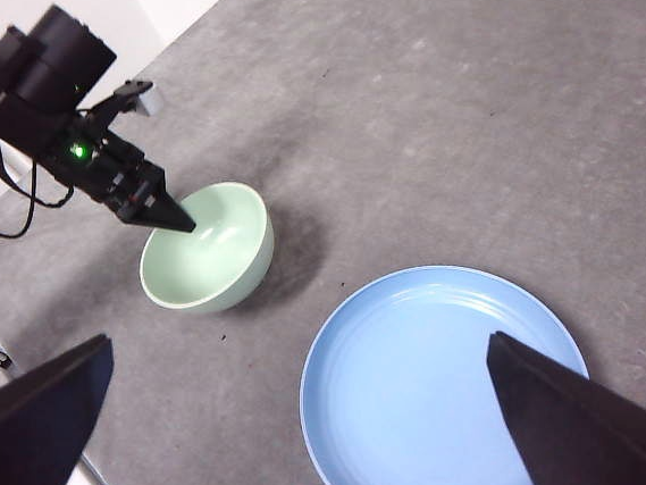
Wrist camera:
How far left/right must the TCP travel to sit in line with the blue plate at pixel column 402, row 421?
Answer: The TCP must translate sideways to align with the blue plate, by 7.5 cm to the right.
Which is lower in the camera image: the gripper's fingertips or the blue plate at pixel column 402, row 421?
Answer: The blue plate at pixel column 402, row 421 is lower in the camera image.
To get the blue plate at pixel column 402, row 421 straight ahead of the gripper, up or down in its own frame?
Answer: To aim directly at the blue plate at pixel column 402, row 421, the end effector must shift, in its own frame, down.
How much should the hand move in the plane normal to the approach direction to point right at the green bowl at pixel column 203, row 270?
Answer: To center the green bowl at pixel column 203, row 270 on the tool axis, the gripper moves 9.8 cm to the left and 15.8 cm down.
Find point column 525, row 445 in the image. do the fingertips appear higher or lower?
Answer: The fingertips are higher in the image.
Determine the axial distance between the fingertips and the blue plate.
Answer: Along where the gripper points, the separation between its tips and the blue plate is 19.6 cm.
